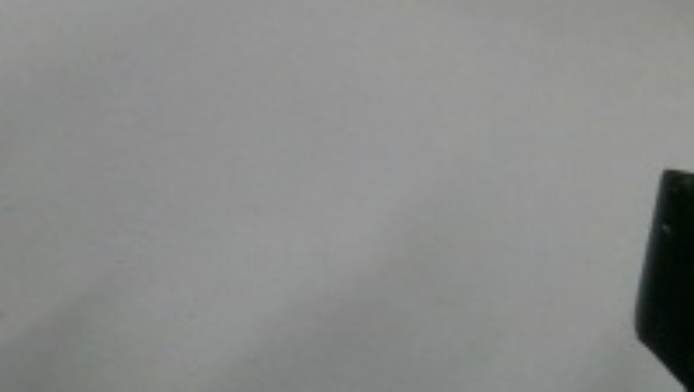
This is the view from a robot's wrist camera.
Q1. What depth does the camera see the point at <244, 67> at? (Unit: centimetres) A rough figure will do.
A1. 15 cm

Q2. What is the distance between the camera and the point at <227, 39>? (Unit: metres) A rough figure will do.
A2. 0.15 m

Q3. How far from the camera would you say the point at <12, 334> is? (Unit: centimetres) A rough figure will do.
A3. 11 cm

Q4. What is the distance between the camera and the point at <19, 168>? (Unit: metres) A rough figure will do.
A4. 0.13 m

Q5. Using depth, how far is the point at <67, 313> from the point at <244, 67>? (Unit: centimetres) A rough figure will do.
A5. 6 cm

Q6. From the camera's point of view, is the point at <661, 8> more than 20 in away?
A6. no

